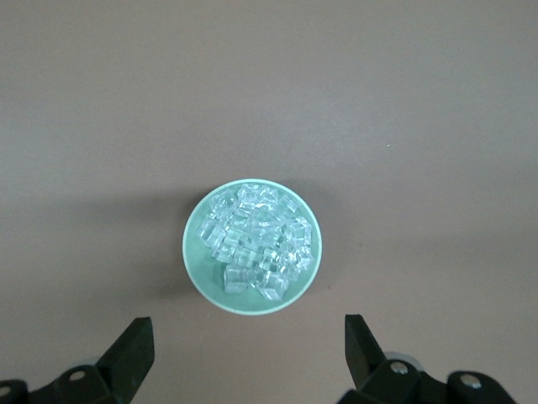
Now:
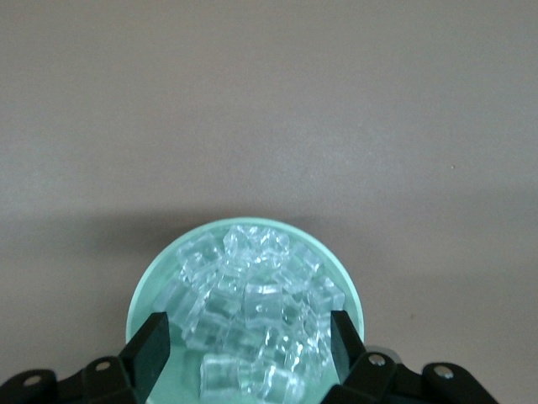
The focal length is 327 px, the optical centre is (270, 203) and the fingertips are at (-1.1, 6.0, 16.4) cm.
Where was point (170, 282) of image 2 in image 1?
[204, 220]
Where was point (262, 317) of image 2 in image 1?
[262, 242]
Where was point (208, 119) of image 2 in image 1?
[223, 116]
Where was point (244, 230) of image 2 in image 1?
[250, 187]
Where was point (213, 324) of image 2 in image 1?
[232, 246]
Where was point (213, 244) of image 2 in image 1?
[231, 195]
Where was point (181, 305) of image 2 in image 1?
[211, 234]
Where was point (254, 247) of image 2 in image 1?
[256, 197]
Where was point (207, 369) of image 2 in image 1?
[228, 274]
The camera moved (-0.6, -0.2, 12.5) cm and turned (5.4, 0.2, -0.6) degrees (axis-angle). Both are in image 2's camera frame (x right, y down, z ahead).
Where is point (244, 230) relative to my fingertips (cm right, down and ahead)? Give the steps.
Match in image 1: (250, 187)
Lens distortion: small, but the parallax is too slight for a reliable depth
Estimated depth: about 19.3 cm
Right of the camera = (x - centre x) * depth / focal length = (244 - 270) * 19.3 / 327 = -1.5 cm
Down from the camera = (y - centre y) * depth / focal length = (230 - 203) * 19.3 / 327 = 1.6 cm
From the fingertips = (right, down, depth) - fingertips = (-1.5, 1.6, 19.3) - (-1.1, 6.0, 16.4) = (-0.4, -4.4, 2.9) cm
Would the fingertips close on that exact spot? no
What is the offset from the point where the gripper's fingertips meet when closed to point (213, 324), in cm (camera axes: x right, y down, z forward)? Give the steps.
Match in image 1: (232, 246)
Lens distortion: small
Corrected for the turn = (232, 246) rotated by (-5.4, -0.2, 0.6) degrees = (230, 277)
Parallax in y = 277 - 324 = -47 px
Pixels from centre = 277 - 203 = 74 px
Depth = (focal length * move down - pixels from centre * move ahead) / parallax = (327 * (-0.2) - 74 * 12.5) / (-47) = (-65.4 - 925) / (-47) = -990.4 / (-47) = 21.1 cm
Right of the camera = (x - centre x) * depth / focal length = (213 - 270) * 21.1 / 327 = -3.7 cm
Down from the camera = (y - centre y) * depth / focal length = (324 - 203) * 21.1 / 327 = 7.8 cm
From the fingertips = (right, down, depth) - fingertips = (-3.7, 7.8, 21.1) - (-1.1, 6.0, 16.4) = (-2.6, 1.8, 4.7) cm
Would the fingertips close on that exact spot? no
